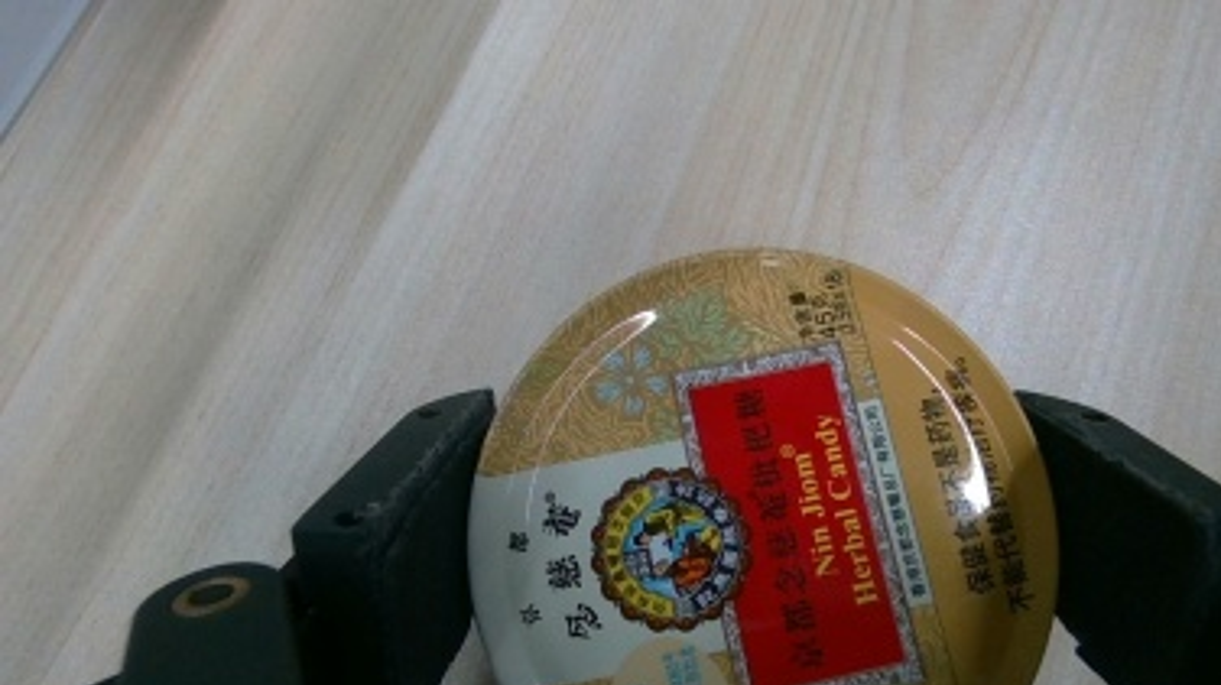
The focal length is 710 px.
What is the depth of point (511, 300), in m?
0.113
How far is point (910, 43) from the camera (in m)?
0.126
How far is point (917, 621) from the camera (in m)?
0.074
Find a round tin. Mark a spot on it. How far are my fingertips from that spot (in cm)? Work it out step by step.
Where the fingertips would meet: pixel (748, 436), depth ≈ 11.4 cm
Round tin: pixel (761, 537), depth ≈ 7.5 cm
Ahead = object depth - fingertip depth = 7.5 - 11.4 = -3.9 cm
Right of the fingertips ≈ -0.2 cm
Down from the fingertips ≈ 0.8 cm
Total distance = √(ahead² + right² + down²) = √((-3.9)² + (-0.2)² + 0.8²) = 4.0 cm
